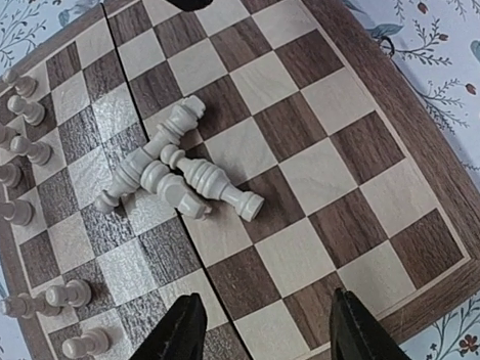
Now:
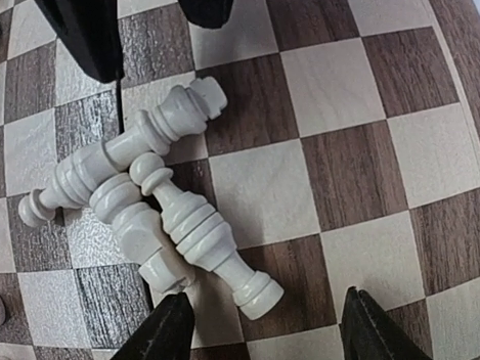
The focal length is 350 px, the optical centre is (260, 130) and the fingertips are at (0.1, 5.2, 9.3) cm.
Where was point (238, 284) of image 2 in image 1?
[235, 200]
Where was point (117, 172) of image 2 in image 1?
[153, 160]
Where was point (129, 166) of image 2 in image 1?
[159, 154]
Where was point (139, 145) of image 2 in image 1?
[162, 141]
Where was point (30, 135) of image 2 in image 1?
[88, 165]
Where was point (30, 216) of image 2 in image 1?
[103, 204]
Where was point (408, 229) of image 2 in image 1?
[332, 147]
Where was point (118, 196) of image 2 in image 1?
[157, 172]
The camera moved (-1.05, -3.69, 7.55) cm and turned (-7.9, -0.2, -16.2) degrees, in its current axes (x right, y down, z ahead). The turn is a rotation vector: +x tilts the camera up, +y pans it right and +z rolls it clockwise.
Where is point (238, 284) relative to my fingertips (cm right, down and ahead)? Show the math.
Match in image 1: (235, 200)
Lens distortion: large, but it mostly cancels out here
Corrected for the turn = (235, 200) rotated by (7.9, 0.2, 16.2) degrees = (225, 142)
Parallax in y = 142 - 284 = -142 px
Pixels from centre = 142 - 130 = 12 px
Depth = (focal length · move down - pixels from centre · move ahead) / parallax = (350 · (-3.69) - 12 · 7.55) / (-142) = (-1291.5 - 90.6) / (-142) = -1382.1 / (-142) = 9.7 cm
Right of the camera ≈ -0.7 cm
Down from the camera ≈ 4.6 cm
From the fingertips = (right, down, depth) - fingertips = (-0.7, 4.6, 9.7) - (0.1, 5.2, 9.3) = (-0.8, -0.6, 0.4) cm
Would closing now pinch that exact spot? maybe
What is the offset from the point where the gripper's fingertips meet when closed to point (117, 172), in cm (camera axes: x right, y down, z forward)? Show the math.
Match in image 1: (153, 160)
Lens distortion: large, but it mostly cancels out here
Corrected for the turn = (153, 160) rotated by (7.9, 0.2, 16.2) degrees = (157, 81)
Parallax in y = 81 - 172 = -91 px
Pixels from centre = 81 - 130 = -49 px
Depth = (focal length · move down - pixels from centre · move ahead) / parallax = (350 · (-3.69) - (-49) · 7.55) / (-91) = (-1291.5 - (-369.95)) / (-91) = -921.55 / (-91) = 10.1 cm
Right of the camera ≈ -4.4 cm
Down from the camera ≈ 1.3 cm
From the fingertips = (right, down, depth) - fingertips = (-4.4, 1.3, 10.1) - (0.1, 5.2, 9.3) = (-4.5, -3.9, 0.8) cm
Would closing now pinch that exact spot? no
